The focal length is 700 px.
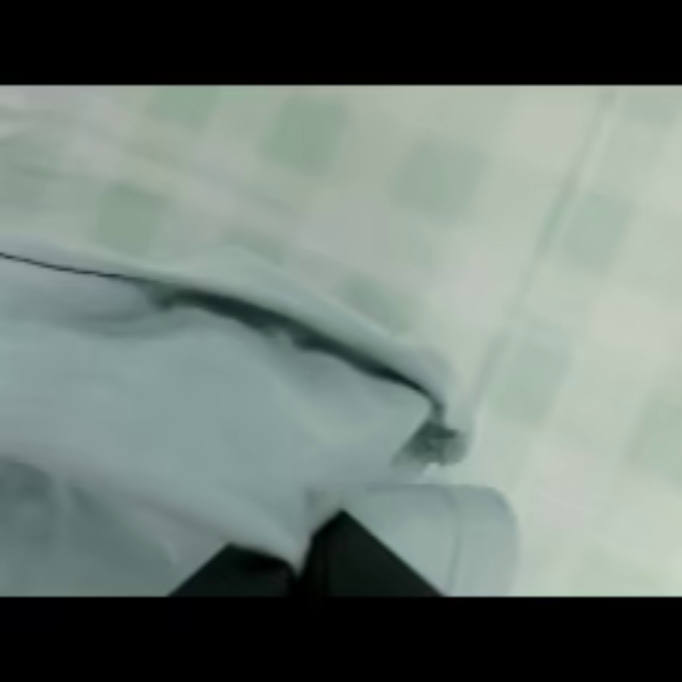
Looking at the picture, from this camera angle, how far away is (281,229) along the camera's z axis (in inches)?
15.68

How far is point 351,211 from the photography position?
1.280 ft

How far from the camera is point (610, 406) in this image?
1.144 feet

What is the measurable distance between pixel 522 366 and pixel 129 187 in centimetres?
25.1

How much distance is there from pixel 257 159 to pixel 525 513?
0.806 feet

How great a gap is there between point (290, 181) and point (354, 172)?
0.037 metres

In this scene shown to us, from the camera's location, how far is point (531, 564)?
0.348m

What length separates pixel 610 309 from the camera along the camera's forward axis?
35.4 centimetres

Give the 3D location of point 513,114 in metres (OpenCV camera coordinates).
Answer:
(0.117, -0.142, 0.376)

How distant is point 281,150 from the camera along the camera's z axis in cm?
40.4

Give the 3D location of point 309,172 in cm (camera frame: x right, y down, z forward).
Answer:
(0.7, -11.8, 39.8)

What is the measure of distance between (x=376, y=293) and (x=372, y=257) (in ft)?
0.068

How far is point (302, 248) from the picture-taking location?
0.394 metres

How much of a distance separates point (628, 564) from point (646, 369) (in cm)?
9.5

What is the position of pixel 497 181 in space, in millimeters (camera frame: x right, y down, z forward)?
(108, -106, 374)

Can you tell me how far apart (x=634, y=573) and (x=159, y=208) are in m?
0.322

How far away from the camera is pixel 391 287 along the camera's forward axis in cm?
38.0

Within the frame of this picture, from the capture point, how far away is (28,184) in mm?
436
